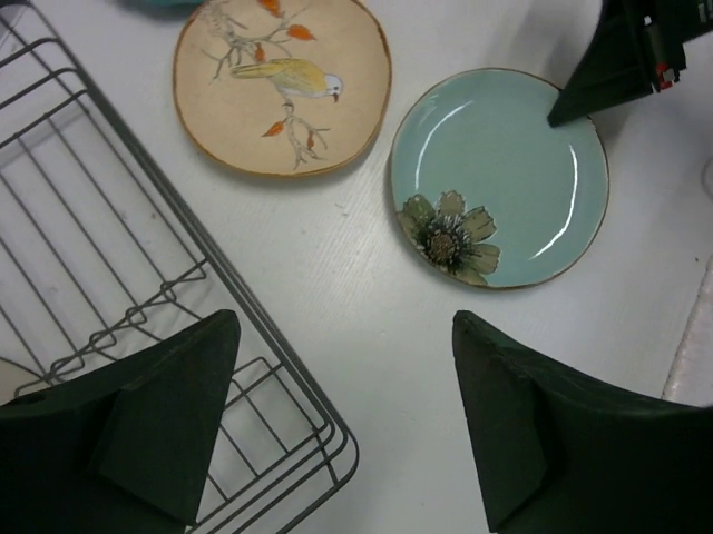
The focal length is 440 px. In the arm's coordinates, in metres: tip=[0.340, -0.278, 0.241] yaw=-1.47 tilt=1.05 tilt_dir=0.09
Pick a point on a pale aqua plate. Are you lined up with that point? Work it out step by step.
Pale aqua plate: pixel (501, 194)
Going straight down, the gripper lands at: (345, 335)
Gap right in the image ≈ 0.146 m
Gap up in the image ≈ 0.131 m
Image right, in the arm's axes = (cos(yaw), sin(yaw)) = (cos(-1.47), sin(-1.47)) = (0.101, -0.995)
Image up, in the arm's axes = (-sin(yaw), cos(yaw)) = (0.995, 0.101)
Move = gap right × image right + gap up × image up = 0.146 × (0.101, -0.995) + 0.131 × (0.995, 0.101) = (0.145, -0.132) m
Target = tip + move = (0.340, -0.278) + (0.145, -0.132) = (0.485, -0.410) m
Length of the move = √(0.145² + (-0.132)²) = 0.196 m
Lined up (within 0.02 m)? 0.196 ≥ 0.02, so no
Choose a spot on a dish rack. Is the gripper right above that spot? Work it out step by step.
Dish rack: pixel (113, 266)
Going straight down, the gripper lands at: (345, 335)
Gap right in the image ≈ -0.205 m
Gap up in the image ≈ 0.060 m
Image right, in the arm's axes = (cos(yaw), sin(yaw)) = (cos(-1.47), sin(-1.47)) = (0.101, -0.995)
Image up, in the arm's axes = (-sin(yaw), cos(yaw)) = (0.995, 0.101)
Move = gap right × image right + gap up × image up = -0.205 × (0.101, -0.995) + 0.060 × (0.995, 0.101) = (0.039, 0.210) m
Target = tip + move = (0.340, -0.278) + (0.039, 0.210) = (0.379, -0.068) m
Length of the move = √(0.039² + 0.210²) = 0.214 m
Lined up (within 0.02 m)? 0.214 ≥ 0.02, so no
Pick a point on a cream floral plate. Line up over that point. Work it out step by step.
Cream floral plate: pixel (283, 80)
Going straight down, the gripper lands at: (345, 335)
Gap right in the image ≈ -0.059 m
Gap up in the image ≈ 0.234 m
Image right, in the arm's axes = (cos(yaw), sin(yaw)) = (cos(-1.47), sin(-1.47)) = (0.101, -0.995)
Image up, in the arm's axes = (-sin(yaw), cos(yaw)) = (0.995, 0.101)
Move = gap right × image right + gap up × image up = -0.059 × (0.101, -0.995) + 0.234 × (0.995, 0.101) = (0.227, 0.082) m
Target = tip + move = (0.340, -0.278) + (0.227, 0.082) = (0.567, -0.196) m
Length of the move = √(0.227² + 0.082²) = 0.241 m
Lined up already (within 0.02 m)? 0.241 ≥ 0.02, so no
